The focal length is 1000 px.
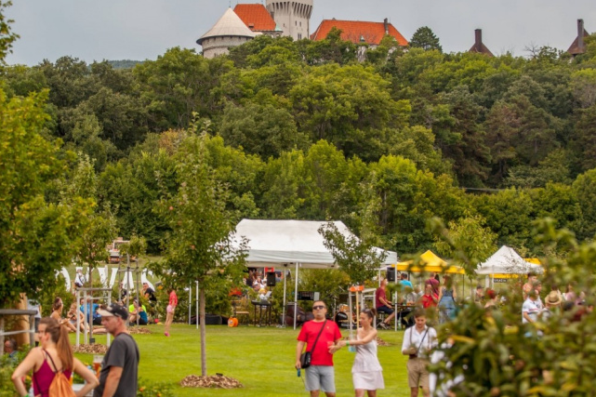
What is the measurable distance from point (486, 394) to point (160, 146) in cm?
7308

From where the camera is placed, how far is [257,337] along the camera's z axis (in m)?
25.0

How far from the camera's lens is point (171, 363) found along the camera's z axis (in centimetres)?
1879

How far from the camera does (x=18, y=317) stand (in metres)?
13.5

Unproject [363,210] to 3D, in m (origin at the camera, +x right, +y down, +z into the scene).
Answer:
(1.76, 0.33, 27.22)

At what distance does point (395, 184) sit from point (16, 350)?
6409cm

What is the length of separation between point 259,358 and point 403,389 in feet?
15.4

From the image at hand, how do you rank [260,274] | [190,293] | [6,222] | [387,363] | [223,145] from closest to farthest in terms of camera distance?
[6,222], [387,363], [190,293], [260,274], [223,145]

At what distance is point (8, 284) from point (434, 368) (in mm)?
7850

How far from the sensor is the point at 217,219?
55.4ft

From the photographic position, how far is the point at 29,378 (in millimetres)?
10468

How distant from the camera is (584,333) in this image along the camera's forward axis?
13.2ft

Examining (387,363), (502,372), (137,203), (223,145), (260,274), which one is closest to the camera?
(502,372)

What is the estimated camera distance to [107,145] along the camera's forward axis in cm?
7754

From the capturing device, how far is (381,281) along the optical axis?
2720 centimetres

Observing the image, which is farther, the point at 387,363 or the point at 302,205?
the point at 302,205

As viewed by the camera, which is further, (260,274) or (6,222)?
(260,274)

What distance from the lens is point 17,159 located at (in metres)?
11.3

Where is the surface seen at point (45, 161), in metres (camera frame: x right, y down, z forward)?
(-3.04, -0.45, 11.92)

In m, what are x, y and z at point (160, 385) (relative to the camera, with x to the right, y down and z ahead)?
(-1.51, 2.05, 10.86)

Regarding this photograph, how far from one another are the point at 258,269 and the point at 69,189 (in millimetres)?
17796

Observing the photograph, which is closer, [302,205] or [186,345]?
[186,345]

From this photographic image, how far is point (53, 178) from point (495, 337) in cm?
959
